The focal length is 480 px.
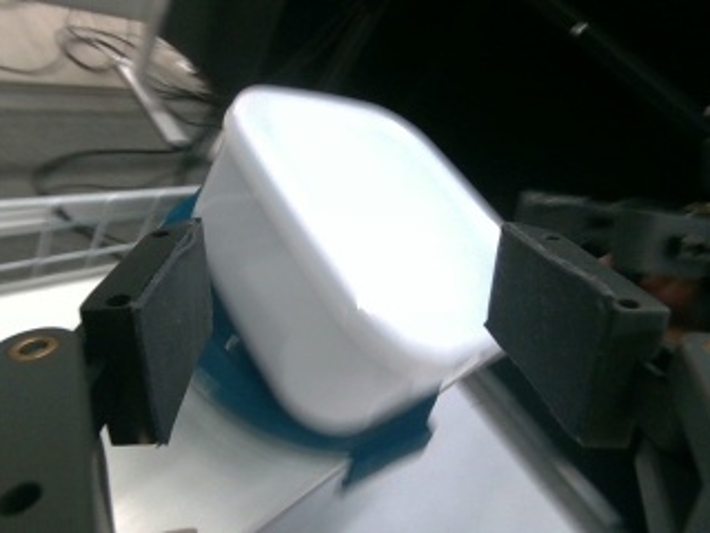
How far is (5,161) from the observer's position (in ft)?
4.02

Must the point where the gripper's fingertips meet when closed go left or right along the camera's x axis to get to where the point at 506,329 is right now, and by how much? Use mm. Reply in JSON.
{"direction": "right", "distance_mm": 37}

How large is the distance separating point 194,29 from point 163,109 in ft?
1.27

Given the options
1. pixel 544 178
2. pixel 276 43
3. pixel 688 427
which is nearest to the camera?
pixel 688 427

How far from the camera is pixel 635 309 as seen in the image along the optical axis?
7.7cm

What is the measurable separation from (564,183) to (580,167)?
45 millimetres

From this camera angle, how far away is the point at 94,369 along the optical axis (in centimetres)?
7.1

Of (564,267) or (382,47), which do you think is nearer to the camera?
(564,267)

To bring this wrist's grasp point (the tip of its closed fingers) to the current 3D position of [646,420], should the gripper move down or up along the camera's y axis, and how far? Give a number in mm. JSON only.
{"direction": "down", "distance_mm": 29}

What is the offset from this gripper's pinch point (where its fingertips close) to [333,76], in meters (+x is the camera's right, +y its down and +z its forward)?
(-0.062, -0.562, 1.327)

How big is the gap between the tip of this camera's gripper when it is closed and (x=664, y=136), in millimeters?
1148

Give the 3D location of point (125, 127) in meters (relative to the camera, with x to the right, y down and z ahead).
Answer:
(-0.780, -0.471, 1.576)

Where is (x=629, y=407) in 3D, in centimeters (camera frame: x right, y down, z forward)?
(4.5, 2.3, 8.3)

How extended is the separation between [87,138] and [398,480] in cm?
143.2

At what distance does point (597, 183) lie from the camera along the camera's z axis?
110.0 cm

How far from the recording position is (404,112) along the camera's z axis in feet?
4.48

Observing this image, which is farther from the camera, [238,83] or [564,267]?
[238,83]

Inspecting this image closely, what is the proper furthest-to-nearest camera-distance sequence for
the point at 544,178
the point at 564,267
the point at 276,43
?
the point at 276,43
the point at 544,178
the point at 564,267

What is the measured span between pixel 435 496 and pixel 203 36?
6.070 feet

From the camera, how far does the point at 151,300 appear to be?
77mm

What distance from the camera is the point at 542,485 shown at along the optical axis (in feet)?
2.05

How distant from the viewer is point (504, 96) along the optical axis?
1204mm

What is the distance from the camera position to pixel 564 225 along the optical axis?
0.25 m

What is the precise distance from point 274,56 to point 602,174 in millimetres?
1092

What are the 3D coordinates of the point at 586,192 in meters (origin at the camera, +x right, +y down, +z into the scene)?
(0.515, -0.166, 1.112)

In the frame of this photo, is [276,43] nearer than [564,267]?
No
